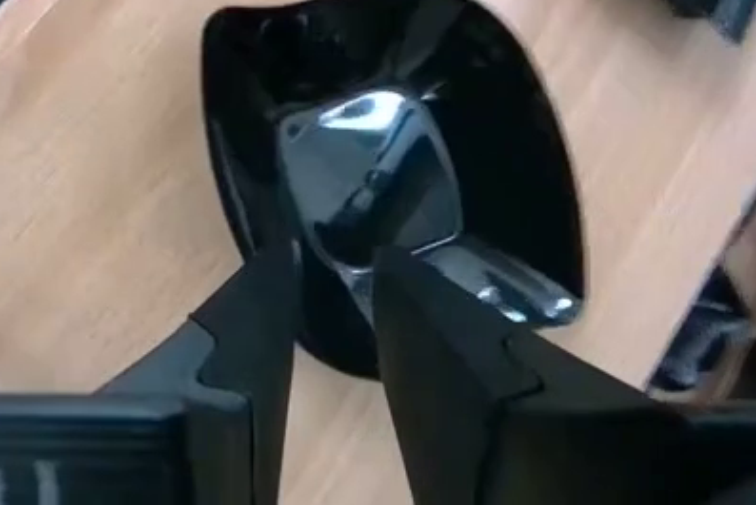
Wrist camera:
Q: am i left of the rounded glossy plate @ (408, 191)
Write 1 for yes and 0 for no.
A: 1
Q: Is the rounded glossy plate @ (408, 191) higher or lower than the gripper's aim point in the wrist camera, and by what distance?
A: Move 2 mm up.
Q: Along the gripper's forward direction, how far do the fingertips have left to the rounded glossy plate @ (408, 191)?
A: Around 35 mm forward.
